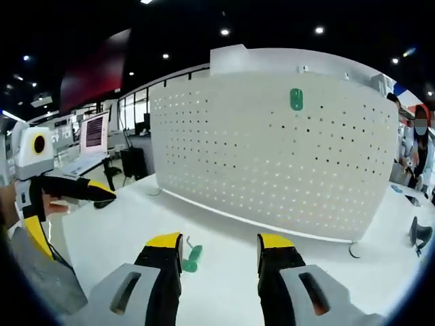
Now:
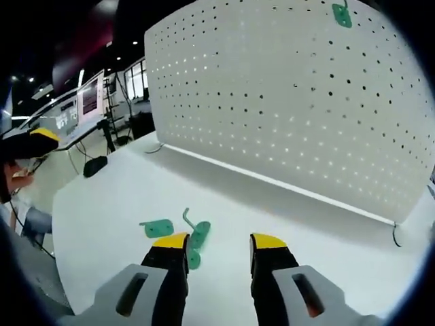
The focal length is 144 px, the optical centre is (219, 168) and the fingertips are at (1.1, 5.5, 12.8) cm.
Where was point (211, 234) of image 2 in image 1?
[203, 253]
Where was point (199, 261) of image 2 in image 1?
[195, 268]
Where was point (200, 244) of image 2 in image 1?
[196, 258]
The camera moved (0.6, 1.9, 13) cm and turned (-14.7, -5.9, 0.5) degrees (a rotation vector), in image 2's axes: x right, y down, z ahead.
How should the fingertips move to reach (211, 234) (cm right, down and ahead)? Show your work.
Match in image 1: (203, 253)
Lens distortion: too large to triangulate
Depth ~ 17.9 cm
Right of the camera ~ -1.2 cm
Down from the camera ~ 9.0 cm
From the fingertips = (right, down, depth) - fingertips = (-1.2, 9.0, 17.9) - (1.1, 5.5, 12.8) = (-2.3, 3.5, 5.1) cm
Between the fingers? no
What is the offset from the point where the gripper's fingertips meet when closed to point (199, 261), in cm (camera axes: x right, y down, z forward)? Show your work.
Match in image 1: (195, 268)
Lens distortion: too large to triangulate
Depth ~ 14.0 cm
Right of the camera ~ -2.3 cm
Down from the camera ~ 10.8 cm
From the fingertips = (right, down, depth) - fingertips = (-2.3, 10.8, 14.0) - (1.1, 5.5, 12.8) = (-3.4, 5.3, 1.2) cm
Between the fingers? no
